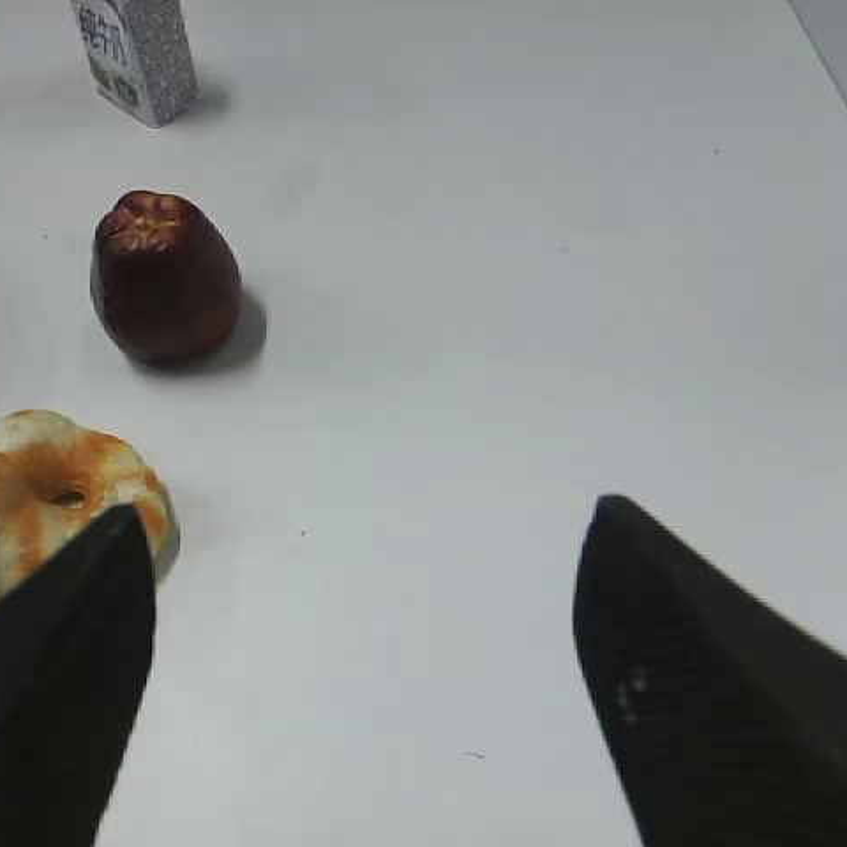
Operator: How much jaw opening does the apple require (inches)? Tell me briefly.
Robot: About 3 inches across.
